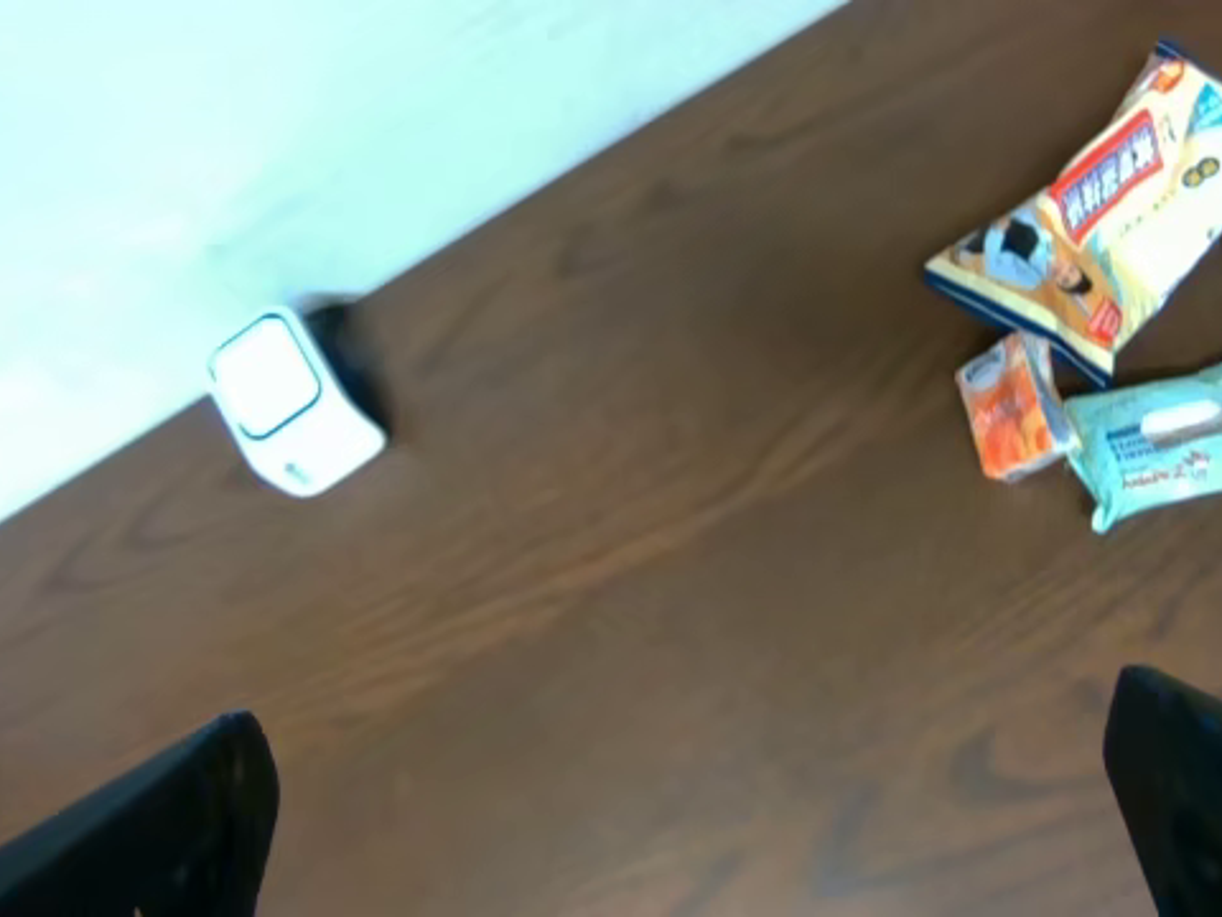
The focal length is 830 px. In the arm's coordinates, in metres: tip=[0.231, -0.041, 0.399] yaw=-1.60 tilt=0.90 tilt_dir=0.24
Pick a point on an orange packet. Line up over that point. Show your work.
Orange packet: at (1006, 411)
Where the gripper would land: (898, 816)
Gap right in the picture ≈ 0.087 m
Gap up in the picture ≈ 0.220 m
Picture right, in the arm's axes = (cos(yaw), sin(yaw)) = (cos(-1.60), sin(-1.60)) = (-0.029, -1.000)
Picture up, in the arm's axes = (-sin(yaw), cos(yaw)) = (1.000, -0.029)
Move = gap right × picture right + gap up × picture up = 0.087 × (-0.029, -1.000) + 0.220 × (1.000, -0.029) = (0.217, -0.093) m
Target = tip + move = (0.231, -0.041) + (0.217, -0.093) = (0.448, -0.134) m
Length of the move = √(0.217² + (-0.093)²) = 0.236 m
Lined up before moving (within 0.02 m)? 0.236 ≥ 0.02, so no
